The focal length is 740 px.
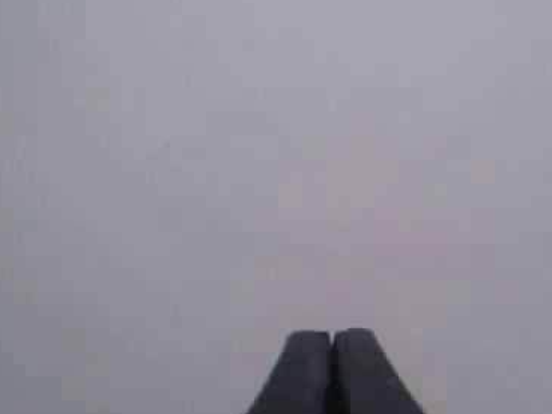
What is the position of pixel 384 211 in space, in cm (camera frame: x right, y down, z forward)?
(9.1, 0.4, 62.1)

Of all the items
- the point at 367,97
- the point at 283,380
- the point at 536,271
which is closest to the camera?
the point at 283,380

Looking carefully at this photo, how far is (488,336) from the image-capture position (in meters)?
0.638

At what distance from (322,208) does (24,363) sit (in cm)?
27.5

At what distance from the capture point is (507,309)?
630 mm

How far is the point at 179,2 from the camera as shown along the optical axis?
20.62 inches

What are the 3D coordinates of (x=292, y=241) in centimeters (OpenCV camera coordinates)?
(1.3, 2.7, 57.8)

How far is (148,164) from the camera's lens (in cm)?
56.2

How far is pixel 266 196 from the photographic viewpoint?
0.568 metres

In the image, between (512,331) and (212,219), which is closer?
(212,219)

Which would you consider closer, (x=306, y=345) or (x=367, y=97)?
(x=306, y=345)

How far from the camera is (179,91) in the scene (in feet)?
1.784

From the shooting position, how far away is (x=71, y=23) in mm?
530

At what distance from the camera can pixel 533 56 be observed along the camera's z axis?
545mm

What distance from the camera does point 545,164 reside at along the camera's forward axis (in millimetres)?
587

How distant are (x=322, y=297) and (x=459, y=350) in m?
0.142

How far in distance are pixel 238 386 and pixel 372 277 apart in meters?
0.145

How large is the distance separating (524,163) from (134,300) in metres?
0.331

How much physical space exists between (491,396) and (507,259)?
0.126m

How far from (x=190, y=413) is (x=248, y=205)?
0.196 metres

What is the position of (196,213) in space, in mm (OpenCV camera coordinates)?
(-61, 4, 574)

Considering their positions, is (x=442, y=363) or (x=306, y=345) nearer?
(x=306, y=345)

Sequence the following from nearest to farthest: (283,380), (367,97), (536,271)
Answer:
(283,380)
(367,97)
(536,271)
